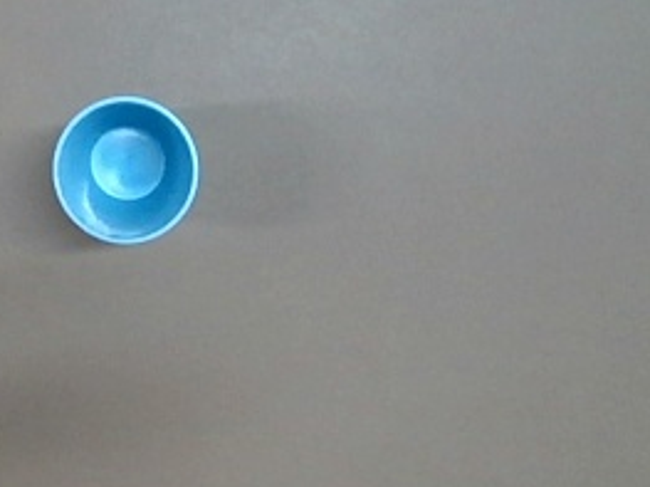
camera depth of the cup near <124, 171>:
57.3cm
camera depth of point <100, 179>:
57.2cm
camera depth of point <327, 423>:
64.7cm
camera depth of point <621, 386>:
67.7cm
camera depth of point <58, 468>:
62.0cm
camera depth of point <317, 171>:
62.5cm
